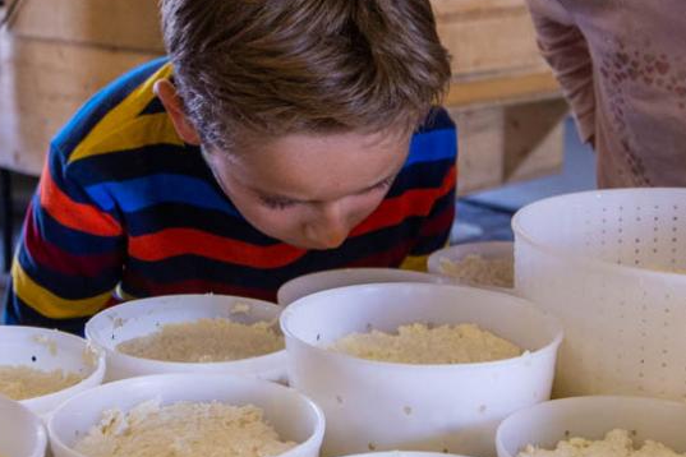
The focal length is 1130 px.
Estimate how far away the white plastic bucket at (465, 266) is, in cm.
112.9
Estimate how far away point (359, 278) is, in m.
0.977
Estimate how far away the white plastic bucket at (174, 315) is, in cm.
93.7
